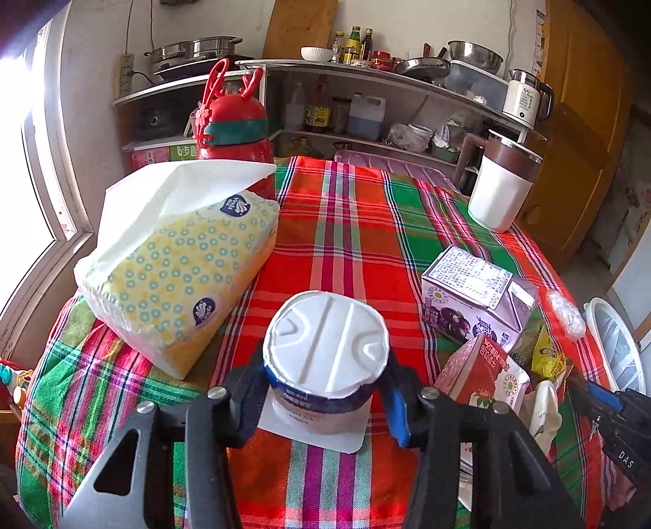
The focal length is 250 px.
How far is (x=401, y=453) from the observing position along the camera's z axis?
10.8cm

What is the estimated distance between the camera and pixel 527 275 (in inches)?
9.17

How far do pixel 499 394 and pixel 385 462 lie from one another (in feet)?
0.24

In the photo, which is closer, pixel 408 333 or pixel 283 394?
pixel 283 394

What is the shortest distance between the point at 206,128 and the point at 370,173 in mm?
240

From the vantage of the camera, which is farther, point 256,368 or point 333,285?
point 333,285

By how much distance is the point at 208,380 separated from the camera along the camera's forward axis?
0.13 meters

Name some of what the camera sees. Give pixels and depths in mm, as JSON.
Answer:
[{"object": "upside-down white yogurt cup", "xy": [326, 338], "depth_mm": 91}, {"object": "red bottle", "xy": [236, 122], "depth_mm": 170}, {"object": "tissue pack", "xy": [183, 277], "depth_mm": 120}, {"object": "plaid tablecloth", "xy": [358, 228], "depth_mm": 250}, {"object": "red carton", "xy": [480, 374], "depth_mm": 106}]

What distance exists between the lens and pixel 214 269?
0.13 m

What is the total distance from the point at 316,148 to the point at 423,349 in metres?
1.19

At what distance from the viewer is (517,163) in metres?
0.22

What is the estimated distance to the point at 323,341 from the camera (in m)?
0.09

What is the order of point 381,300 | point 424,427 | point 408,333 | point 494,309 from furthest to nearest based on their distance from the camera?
point 381,300 > point 408,333 > point 494,309 > point 424,427

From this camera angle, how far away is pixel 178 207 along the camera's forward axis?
0.13 m

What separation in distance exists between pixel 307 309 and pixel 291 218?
17.1 centimetres

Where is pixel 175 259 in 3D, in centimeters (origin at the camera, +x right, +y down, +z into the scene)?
(-8.1, -1.1, 12.2)

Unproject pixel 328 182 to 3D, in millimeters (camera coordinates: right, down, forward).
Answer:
(9, -127, 310)

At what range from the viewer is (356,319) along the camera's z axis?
9.8 centimetres
